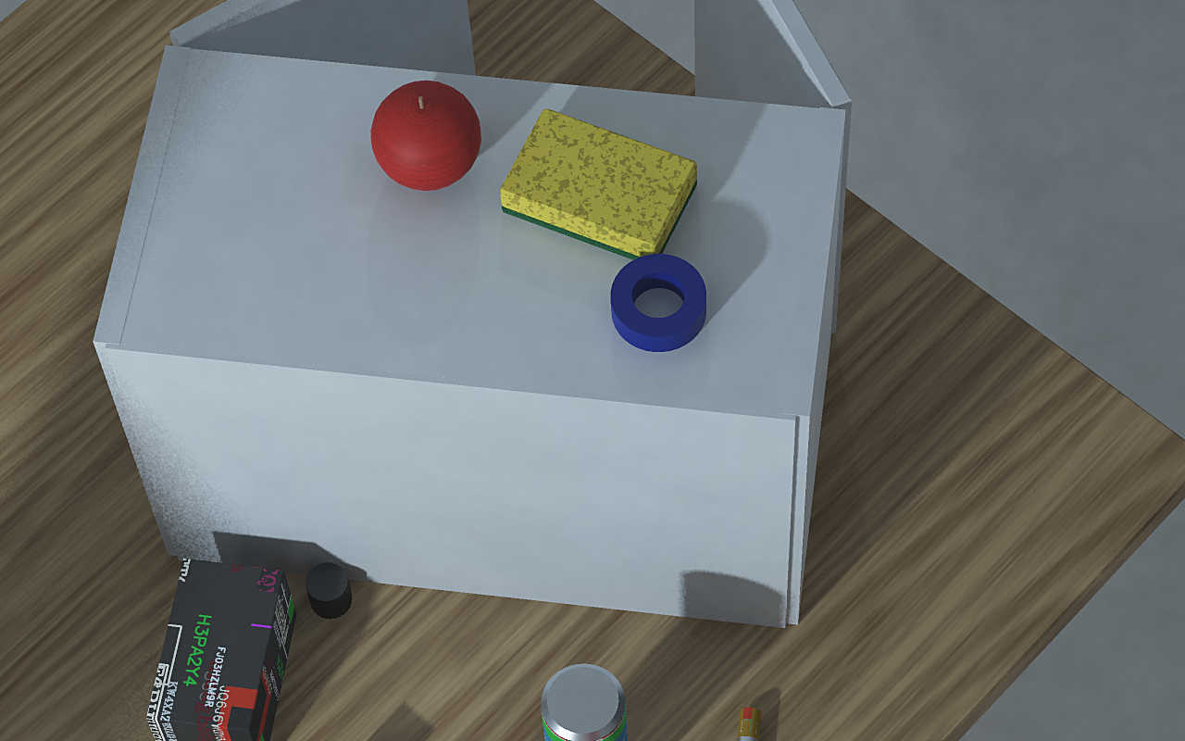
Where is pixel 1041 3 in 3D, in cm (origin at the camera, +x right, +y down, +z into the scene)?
(44.9, -36.6, 312.5)

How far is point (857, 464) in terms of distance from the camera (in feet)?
7.163

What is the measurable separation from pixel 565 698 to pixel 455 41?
19.66 inches

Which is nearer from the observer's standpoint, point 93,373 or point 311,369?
point 311,369

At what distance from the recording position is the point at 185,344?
1903 mm

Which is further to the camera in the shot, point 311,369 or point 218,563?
point 218,563

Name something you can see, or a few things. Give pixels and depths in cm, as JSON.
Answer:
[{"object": "sponge", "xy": [598, 186], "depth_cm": 191.8}, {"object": "box", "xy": [222, 654], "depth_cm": 205.0}]

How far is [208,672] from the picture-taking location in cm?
204.4

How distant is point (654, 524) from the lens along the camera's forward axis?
6.603ft

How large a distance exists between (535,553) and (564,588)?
53 mm

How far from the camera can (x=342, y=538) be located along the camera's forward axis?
2.096 meters

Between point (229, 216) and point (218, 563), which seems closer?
point (229, 216)

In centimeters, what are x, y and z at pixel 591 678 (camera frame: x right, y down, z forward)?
(-0.1, 19.3, 196.6)

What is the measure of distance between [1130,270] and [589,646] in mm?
1032

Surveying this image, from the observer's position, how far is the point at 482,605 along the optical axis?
2.141 meters

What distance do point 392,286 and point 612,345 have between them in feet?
0.463

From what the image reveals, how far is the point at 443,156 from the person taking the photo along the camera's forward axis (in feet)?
6.248

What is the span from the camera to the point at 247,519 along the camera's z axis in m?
2.090
